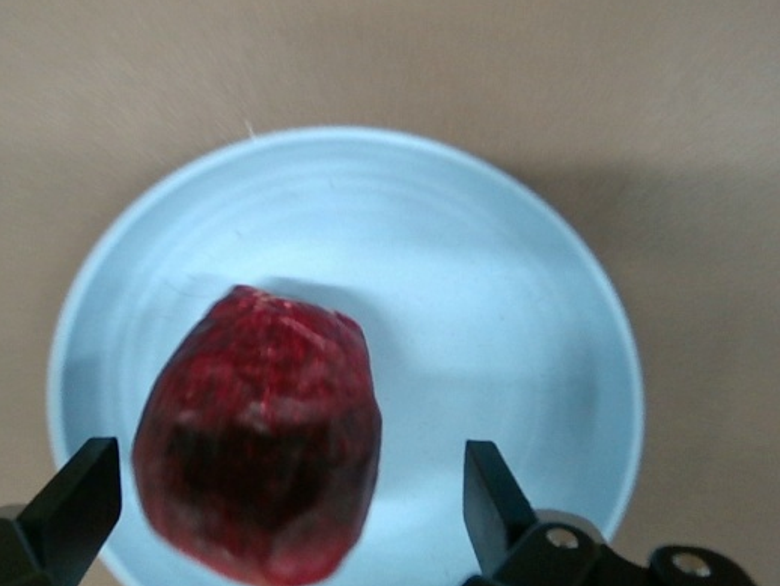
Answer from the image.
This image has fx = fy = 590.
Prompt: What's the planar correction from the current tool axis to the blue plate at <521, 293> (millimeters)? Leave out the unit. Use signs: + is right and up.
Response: [76, 45]

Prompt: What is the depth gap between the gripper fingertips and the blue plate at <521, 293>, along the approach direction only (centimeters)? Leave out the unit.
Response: 4.0

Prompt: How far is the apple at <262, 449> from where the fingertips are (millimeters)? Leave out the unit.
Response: 35

